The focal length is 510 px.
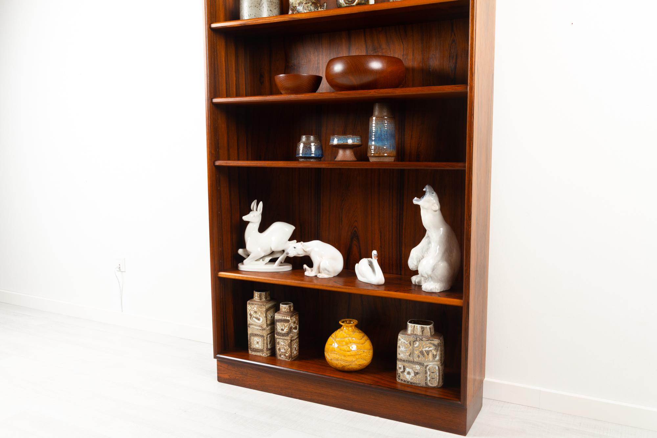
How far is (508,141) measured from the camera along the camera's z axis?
6.63 ft

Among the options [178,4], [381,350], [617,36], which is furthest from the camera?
[178,4]

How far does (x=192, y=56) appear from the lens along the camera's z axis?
8.89 ft

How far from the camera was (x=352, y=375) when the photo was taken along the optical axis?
2053 millimetres

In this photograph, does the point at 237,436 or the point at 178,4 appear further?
the point at 178,4

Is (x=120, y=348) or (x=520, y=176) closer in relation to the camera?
(x=520, y=176)

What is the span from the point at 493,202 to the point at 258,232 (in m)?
1.02

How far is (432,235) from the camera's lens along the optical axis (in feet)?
6.32

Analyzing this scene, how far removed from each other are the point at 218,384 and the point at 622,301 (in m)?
1.68

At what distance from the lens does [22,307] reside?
11.7ft

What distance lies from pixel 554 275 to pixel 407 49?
3.53 feet

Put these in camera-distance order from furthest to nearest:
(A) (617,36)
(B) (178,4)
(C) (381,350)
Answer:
(B) (178,4) → (C) (381,350) → (A) (617,36)

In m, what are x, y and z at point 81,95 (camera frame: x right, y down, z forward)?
(-1.51, -0.76, 3.14)

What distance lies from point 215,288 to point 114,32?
171 centimetres

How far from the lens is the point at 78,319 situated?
128 inches

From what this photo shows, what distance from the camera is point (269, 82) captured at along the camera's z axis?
2418 mm

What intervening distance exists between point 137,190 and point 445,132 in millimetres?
1833

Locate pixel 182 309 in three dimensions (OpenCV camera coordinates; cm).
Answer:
(-83, 51, 291)

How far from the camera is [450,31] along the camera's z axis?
2023mm

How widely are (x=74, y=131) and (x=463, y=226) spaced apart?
8.13 ft

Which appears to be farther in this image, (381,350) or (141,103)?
(141,103)

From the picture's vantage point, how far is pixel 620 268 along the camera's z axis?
74.0 inches

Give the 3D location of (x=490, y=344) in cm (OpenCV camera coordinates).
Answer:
(67, 52, 212)
